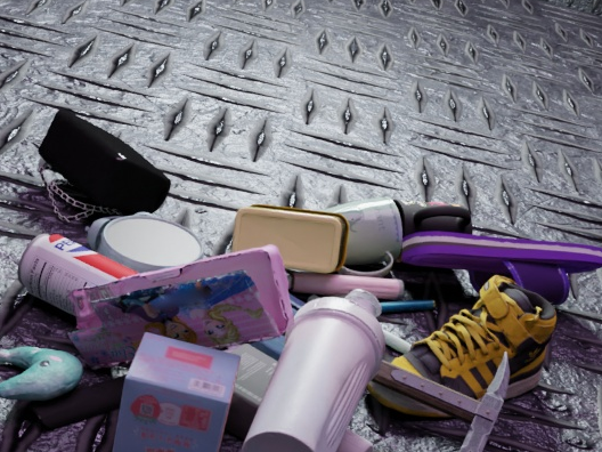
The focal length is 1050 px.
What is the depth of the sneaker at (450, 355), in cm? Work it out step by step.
Opposite edges: (400, 412), (539, 295)
Real size across the view ≈ 19.6 cm
Size in the image = √((539 − 400)² + (412 − 295)²) = 182 px
Depth = focal length × real size / size in the image = 1050 × 19.6 / 182 = 113.1 cm
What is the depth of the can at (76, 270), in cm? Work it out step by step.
Opposite edges: (18, 270), (136, 273)
Real size across the view ≈ 12.5 cm
Size in the image = √((136 − 18)² + (273 − 270)²) = 118 px
Depth = focal length × real size / size in the image = 1050 × 12.5 / 118 = 111.2 cm
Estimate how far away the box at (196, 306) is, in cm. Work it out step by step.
Opposite edges: (71, 333), (288, 288)
Real size across the view ≈ 20.7 cm
Size in the image = √((288 − 71)² + (333 − 288)²) = 222 px
Depth = focal length × real size / size in the image = 1050 × 20.7 / 222 = 97.9 cm
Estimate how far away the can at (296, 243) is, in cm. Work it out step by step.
Opposite edges: (232, 231), (346, 246)
Real size across the view ≈ 13.6 cm
Size in the image = √((346 − 232)² + (246 − 231)²) = 115 px
Depth = focal length × real size / size in the image = 1050 × 13.6 / 115 = 124.2 cm
